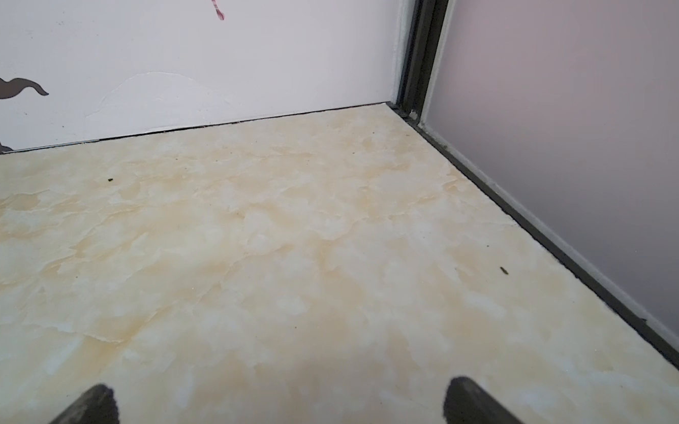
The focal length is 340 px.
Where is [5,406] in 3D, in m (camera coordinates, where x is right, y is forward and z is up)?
(-0.184, 0.161, -0.102)

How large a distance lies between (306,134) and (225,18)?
169 mm

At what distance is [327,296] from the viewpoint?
24.1 cm

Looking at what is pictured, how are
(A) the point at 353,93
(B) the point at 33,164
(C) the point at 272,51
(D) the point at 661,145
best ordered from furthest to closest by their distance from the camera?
(A) the point at 353,93, (C) the point at 272,51, (B) the point at 33,164, (D) the point at 661,145

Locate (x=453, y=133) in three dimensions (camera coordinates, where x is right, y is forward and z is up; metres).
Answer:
(0.145, 0.488, 0.099)

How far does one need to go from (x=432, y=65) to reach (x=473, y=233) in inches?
11.02

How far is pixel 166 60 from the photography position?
1.293ft

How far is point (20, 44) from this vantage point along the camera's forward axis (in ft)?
1.072

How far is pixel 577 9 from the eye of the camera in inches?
12.86

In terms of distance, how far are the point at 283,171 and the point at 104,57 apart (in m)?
0.263

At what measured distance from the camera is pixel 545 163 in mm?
377

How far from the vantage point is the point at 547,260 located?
0.288 m

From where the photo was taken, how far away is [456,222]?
0.312 m

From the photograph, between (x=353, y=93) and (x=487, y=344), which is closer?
(x=487, y=344)

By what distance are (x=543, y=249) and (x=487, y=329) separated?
9.5 centimetres

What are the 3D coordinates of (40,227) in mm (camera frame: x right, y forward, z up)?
(-261, 257, -13)

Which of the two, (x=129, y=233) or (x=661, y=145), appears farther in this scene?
(x=661, y=145)

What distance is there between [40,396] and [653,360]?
0.352 m

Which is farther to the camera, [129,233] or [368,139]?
[368,139]

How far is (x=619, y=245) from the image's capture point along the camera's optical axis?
1.078 feet

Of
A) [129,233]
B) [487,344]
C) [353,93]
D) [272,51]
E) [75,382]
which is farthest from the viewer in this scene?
[353,93]

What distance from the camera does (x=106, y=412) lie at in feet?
0.271

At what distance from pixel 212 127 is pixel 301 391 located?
1.060 feet
